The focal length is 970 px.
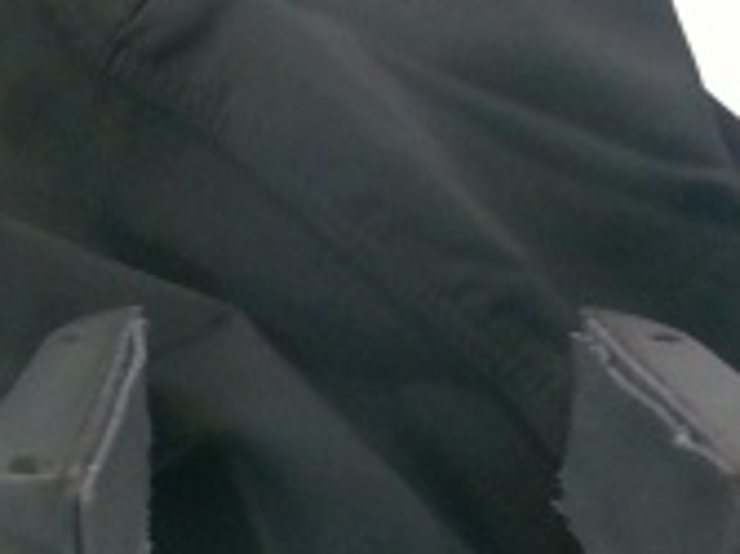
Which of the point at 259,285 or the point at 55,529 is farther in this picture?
the point at 259,285

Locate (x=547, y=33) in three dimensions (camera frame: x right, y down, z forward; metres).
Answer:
(0.031, -0.043, 0.176)

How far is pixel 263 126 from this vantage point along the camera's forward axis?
5.84 inches

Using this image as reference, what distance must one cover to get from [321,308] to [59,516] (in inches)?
2.87

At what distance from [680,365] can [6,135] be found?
11.9 centimetres

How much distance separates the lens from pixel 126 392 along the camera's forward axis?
0.275 ft

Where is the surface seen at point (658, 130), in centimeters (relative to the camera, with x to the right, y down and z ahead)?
(4.7, -2.4, 16.7)

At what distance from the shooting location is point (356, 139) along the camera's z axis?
0.473ft

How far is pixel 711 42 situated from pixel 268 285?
14.9 centimetres

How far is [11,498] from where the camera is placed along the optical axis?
0.220ft

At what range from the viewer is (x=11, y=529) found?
6.7 cm

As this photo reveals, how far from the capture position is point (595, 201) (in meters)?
0.161

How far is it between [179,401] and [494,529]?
4.5 cm

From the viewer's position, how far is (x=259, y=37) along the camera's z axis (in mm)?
159

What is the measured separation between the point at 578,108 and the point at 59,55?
0.293ft

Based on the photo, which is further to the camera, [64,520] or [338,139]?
[338,139]

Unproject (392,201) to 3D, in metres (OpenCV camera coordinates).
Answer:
(0.003, -0.011, 0.139)

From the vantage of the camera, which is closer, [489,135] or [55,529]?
[55,529]

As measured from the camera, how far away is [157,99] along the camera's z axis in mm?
158

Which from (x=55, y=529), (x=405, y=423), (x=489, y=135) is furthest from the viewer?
(x=489, y=135)

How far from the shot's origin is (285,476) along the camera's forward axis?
0.122 metres

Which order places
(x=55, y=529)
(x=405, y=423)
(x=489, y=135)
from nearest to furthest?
1. (x=55, y=529)
2. (x=405, y=423)
3. (x=489, y=135)

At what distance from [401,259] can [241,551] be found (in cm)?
4.5
